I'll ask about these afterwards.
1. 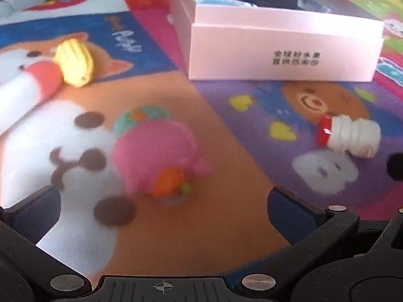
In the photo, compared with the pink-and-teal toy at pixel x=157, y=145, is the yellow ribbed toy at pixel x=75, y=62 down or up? up
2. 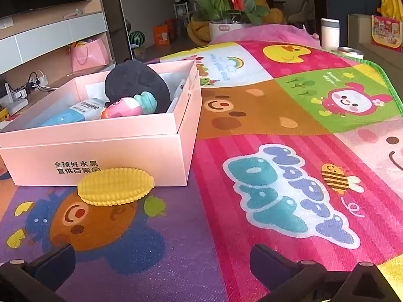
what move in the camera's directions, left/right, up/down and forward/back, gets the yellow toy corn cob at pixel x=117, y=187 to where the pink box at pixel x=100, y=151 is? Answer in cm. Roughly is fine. 2 left, 3 up, 1 forward
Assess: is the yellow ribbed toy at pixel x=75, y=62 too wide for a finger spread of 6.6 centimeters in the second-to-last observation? No
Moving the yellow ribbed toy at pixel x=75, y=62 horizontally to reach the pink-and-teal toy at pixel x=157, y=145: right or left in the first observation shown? right
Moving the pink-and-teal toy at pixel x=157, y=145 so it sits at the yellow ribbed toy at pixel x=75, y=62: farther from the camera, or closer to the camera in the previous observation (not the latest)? farther
